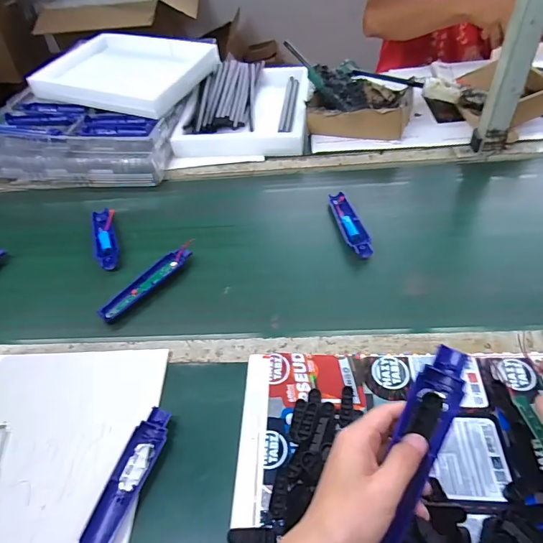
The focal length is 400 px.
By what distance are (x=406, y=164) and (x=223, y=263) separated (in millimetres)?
426

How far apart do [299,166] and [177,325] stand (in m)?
0.434

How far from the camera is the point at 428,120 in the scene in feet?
2.947

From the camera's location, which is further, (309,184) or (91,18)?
(91,18)

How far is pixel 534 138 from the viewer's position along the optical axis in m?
0.842

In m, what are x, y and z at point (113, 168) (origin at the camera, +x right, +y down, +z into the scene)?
(-0.325, -0.212, 0.827)

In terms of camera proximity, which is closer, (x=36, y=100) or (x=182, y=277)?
(x=182, y=277)

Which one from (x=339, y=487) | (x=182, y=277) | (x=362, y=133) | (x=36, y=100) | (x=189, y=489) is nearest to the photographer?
(x=339, y=487)

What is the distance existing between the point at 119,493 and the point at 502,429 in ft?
1.382

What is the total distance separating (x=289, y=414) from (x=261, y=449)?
50 mm

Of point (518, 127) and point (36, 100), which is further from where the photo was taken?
point (36, 100)

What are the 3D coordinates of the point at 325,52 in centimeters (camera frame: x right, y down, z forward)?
(30.1, -121.5, 223.7)

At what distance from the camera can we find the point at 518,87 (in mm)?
702

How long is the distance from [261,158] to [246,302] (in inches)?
14.79

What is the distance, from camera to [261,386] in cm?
49.6

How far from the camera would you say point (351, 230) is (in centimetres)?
67.8

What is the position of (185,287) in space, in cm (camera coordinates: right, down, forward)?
(-13.8, 2.6, 64.6)

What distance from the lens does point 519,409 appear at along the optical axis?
44.7 cm

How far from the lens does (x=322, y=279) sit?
650mm

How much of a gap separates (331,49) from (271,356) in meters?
2.199

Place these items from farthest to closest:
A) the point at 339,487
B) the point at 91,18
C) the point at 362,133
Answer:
1. the point at 91,18
2. the point at 362,133
3. the point at 339,487

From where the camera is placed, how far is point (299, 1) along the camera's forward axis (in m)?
2.107

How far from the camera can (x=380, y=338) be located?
0.543 m
